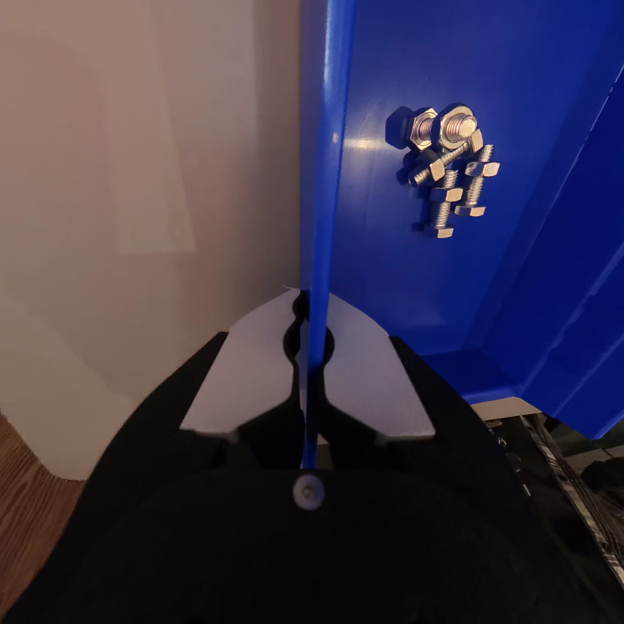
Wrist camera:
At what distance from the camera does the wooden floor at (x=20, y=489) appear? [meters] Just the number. 0.318
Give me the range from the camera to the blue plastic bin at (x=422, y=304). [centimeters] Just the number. 21.4
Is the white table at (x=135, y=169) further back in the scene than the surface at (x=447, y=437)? Yes.
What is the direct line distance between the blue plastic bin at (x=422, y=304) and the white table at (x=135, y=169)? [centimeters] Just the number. 20.6
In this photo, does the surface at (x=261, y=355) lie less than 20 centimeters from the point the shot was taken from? Yes.
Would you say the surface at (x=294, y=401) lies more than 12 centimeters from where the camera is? No.
